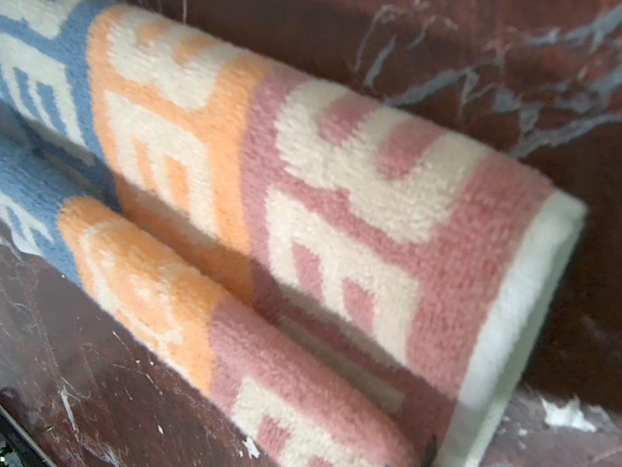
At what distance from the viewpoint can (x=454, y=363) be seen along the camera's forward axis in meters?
0.079

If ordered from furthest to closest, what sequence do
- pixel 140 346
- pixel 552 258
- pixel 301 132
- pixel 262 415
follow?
pixel 140 346 > pixel 262 415 > pixel 301 132 > pixel 552 258

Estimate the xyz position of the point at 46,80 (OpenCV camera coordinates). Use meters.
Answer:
(-0.078, -0.043, 0.152)

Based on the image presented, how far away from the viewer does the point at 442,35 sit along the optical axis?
86mm

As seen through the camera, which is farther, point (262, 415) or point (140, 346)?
point (140, 346)

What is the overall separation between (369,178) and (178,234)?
7.6cm

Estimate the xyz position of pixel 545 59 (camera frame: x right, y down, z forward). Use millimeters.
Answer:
(44, -31, 74)

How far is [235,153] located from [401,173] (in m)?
0.043

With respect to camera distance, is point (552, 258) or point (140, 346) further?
point (140, 346)

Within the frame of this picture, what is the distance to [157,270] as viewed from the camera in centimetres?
12.7

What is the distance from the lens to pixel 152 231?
0.479ft

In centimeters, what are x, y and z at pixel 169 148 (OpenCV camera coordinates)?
(-3.5, -2.0, 12.1)

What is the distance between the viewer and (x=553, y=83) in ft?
0.242

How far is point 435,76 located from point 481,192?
0.110ft

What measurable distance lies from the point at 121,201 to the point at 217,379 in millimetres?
67

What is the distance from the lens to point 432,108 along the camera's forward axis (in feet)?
0.303

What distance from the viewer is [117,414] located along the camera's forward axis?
292mm

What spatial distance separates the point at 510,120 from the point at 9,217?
17.8 centimetres

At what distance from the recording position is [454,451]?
8.7 centimetres

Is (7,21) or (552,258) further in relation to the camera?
(7,21)

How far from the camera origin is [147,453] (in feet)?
0.923

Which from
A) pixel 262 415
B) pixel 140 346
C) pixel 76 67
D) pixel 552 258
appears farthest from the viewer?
pixel 140 346

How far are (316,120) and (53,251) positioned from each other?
0.115m
